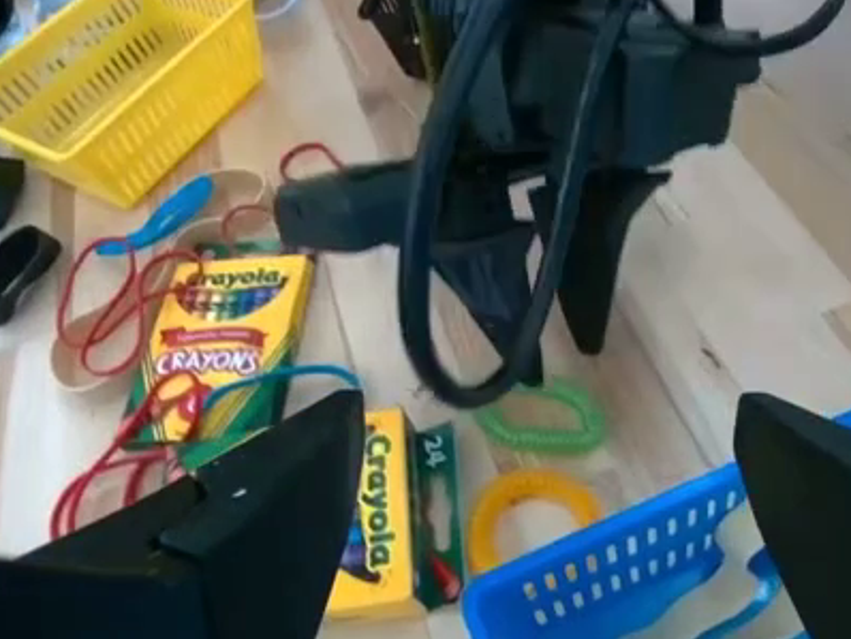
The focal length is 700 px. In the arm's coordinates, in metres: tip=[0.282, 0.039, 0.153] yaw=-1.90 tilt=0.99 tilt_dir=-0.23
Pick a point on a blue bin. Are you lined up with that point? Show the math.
Blue bin: pixel (597, 584)
Going straight down, the gripper lands at: (586, 630)
Error right in the picture ≈ 0.005 m
Error up in the picture ≈ 0.010 m
Picture right, in the arm's axes = (cos(yaw), sin(yaw)) = (cos(-1.90), sin(-1.90)) = (-0.323, -0.946)
Picture up, in the arm's axes = (-sin(yaw), cos(yaw)) = (0.946, -0.323)
Move = error right · picture right + error up · picture up = 0.005 · (-0.323, -0.946) + 0.010 · (0.946, -0.323) = (0.008, -0.008) m
Target = tip + move = (0.282, 0.039) + (0.008, -0.008) = (0.290, 0.031) m
Distance to move = √(0.008² + (-0.008)²) = 0.011 m
Lined up (within 0.02 m)? 0.011 < 0.02, so yes
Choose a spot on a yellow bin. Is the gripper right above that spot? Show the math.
Yellow bin: pixel (155, 101)
Going straight down, the gripper lands at: (586, 630)
Error right in the picture ≈ -0.214 m
Error up in the picture ≈ 0.265 m
Picture right, in the arm's axes = (cos(yaw), sin(yaw)) = (cos(-1.90), sin(-1.90)) = (-0.323, -0.946)
Picture up, in the arm's axes = (-sin(yaw), cos(yaw)) = (0.946, -0.323)
Move = error right · picture right + error up · picture up = -0.214 · (-0.323, -0.946) + 0.265 · (0.946, -0.323) = (0.320, 0.117) m
Target = tip + move = (0.282, 0.039) + (0.320, 0.117) = (0.602, 0.156) m
Distance to move = √(0.320² + 0.117²) = 0.341 m
Lined up (within 0.02 m)? 0.341 ≥ 0.02, so no
